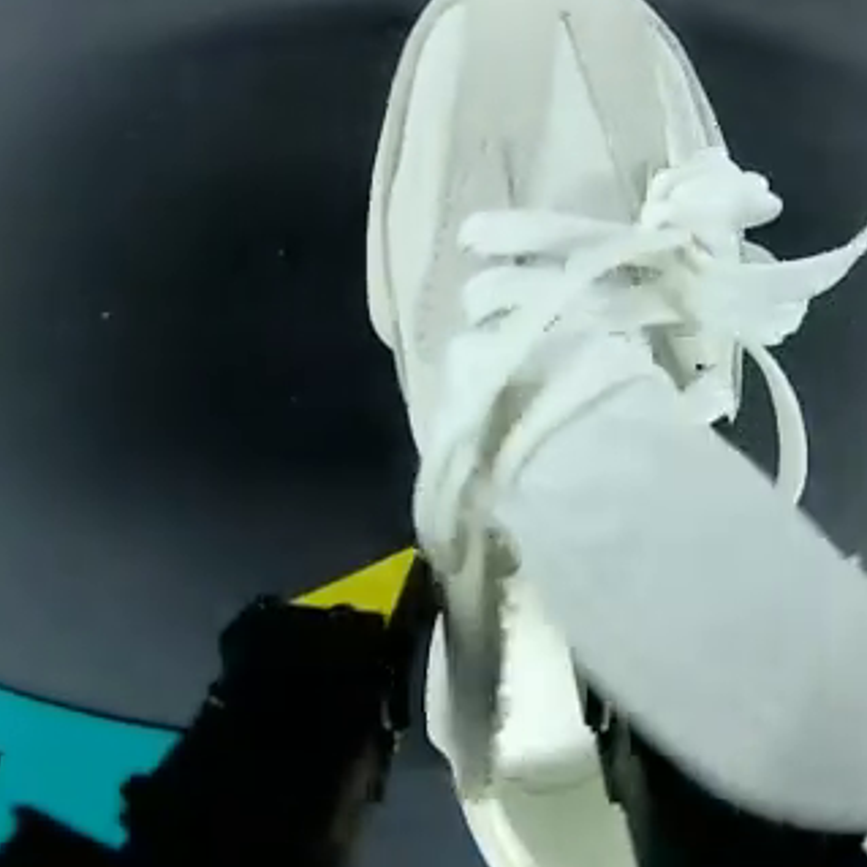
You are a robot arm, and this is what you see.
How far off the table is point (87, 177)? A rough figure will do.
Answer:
It's 0 centimeters up.
